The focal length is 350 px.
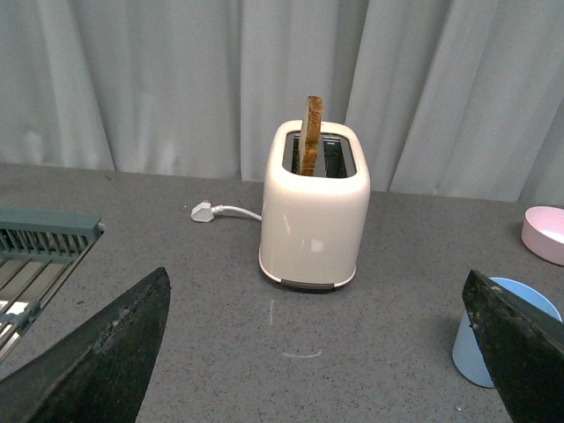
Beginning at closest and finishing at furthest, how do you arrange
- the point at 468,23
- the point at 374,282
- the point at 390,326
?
the point at 390,326, the point at 374,282, the point at 468,23

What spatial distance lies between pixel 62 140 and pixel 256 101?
0.411m

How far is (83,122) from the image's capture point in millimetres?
677

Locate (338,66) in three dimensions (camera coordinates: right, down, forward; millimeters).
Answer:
(100, -263, 615)

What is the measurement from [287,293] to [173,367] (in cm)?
16.8

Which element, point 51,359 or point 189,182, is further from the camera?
point 189,182

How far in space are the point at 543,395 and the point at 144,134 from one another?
0.741 m

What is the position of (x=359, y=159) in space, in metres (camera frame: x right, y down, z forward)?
(0.101, -0.074, 0.458)

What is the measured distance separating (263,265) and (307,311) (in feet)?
0.275

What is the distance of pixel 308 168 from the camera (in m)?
0.414

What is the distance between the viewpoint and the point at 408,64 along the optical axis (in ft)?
1.950

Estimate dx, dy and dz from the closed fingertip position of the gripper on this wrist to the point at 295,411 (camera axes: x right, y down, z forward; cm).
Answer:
(0.3, 17.3, 24.2)

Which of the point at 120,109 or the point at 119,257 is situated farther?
the point at 120,109

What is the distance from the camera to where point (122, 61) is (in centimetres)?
62.5

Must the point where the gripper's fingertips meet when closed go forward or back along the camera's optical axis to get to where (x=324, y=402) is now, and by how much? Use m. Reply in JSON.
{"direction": "forward", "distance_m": 0.251}

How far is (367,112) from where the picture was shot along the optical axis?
633mm

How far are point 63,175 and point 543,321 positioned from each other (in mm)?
825

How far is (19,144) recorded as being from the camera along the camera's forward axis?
726 millimetres

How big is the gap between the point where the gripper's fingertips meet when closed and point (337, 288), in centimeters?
39.6

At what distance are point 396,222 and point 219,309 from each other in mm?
357

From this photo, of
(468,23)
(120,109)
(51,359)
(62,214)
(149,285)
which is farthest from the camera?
(120,109)

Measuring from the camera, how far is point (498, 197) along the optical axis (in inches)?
27.91

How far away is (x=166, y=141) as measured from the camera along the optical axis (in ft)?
2.322

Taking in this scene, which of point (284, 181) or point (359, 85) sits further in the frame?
point (359, 85)

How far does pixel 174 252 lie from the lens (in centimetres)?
53.0

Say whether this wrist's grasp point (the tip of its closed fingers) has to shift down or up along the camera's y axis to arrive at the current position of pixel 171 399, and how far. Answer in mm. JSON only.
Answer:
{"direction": "down", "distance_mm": 163}

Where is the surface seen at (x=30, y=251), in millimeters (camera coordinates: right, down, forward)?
(-421, 58, 584)
